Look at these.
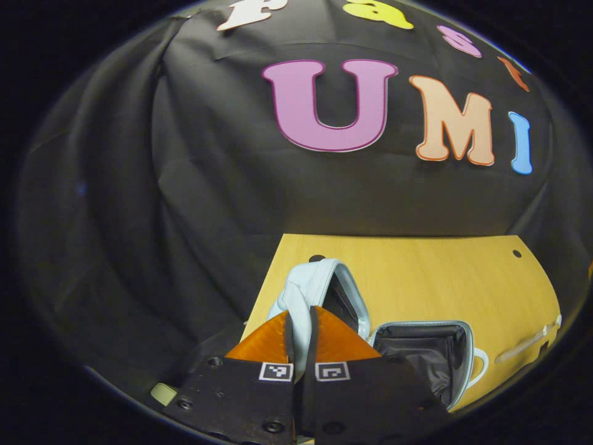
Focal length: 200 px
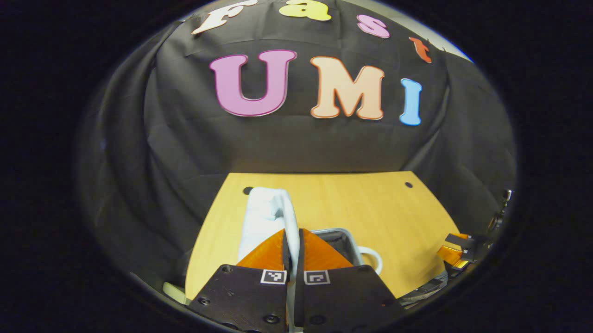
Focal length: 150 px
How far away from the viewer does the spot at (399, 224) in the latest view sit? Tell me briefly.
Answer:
The spot at (399, 224) in the latest view sits about 44.7 cm away.
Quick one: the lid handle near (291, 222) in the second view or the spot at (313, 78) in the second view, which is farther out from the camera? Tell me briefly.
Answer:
The spot at (313, 78) in the second view sits farther back.
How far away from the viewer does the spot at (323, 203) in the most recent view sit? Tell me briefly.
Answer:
57.6 cm from the camera.
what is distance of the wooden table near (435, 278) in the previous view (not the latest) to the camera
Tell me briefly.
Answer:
Around 44.1 cm.
